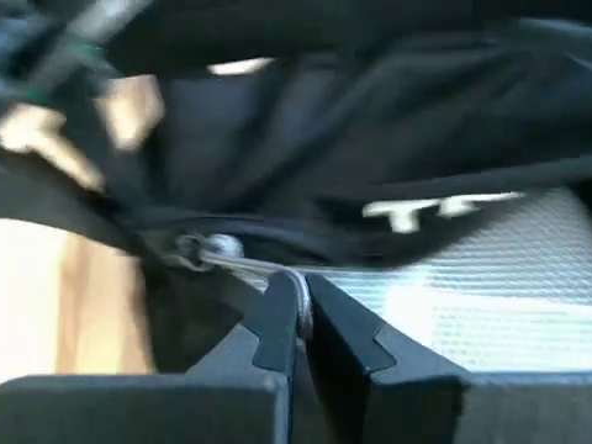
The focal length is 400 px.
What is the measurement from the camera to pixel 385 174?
27.8 cm

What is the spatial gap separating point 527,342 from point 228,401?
0.250 meters

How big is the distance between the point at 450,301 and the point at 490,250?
41 millimetres

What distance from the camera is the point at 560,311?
24.1cm

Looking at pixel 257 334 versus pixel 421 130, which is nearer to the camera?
pixel 257 334

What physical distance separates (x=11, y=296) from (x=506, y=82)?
0.364 meters

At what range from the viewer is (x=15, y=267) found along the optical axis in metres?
0.260

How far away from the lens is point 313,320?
8.8 centimetres

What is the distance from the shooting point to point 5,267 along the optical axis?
26.0cm

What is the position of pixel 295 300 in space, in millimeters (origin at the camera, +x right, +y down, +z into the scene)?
(0, 17, 87)

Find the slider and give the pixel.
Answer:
(204, 250)

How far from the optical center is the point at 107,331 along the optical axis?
245 mm

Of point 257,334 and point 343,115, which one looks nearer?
point 257,334

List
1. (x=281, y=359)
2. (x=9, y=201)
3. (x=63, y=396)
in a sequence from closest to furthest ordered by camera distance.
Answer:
(x=63, y=396), (x=281, y=359), (x=9, y=201)

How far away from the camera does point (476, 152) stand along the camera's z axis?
10.96 inches

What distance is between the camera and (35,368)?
0.776ft

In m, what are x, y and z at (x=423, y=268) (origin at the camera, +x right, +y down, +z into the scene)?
(0.080, 0.029, 0.258)

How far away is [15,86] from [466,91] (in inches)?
10.52
